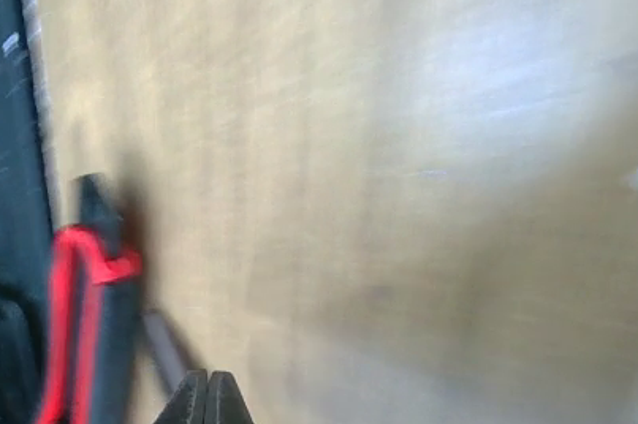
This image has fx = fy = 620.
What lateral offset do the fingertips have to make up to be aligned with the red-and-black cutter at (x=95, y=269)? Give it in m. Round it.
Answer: Relative to the jaws, the side-to-side position of the red-and-black cutter at (x=95, y=269) is 0.03m to the left.
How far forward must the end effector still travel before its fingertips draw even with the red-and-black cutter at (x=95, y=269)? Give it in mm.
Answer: Depth-wise, along the approach, the red-and-black cutter at (x=95, y=269) lies in front of the fingers by 39mm.
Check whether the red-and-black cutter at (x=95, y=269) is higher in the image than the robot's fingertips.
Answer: Yes.
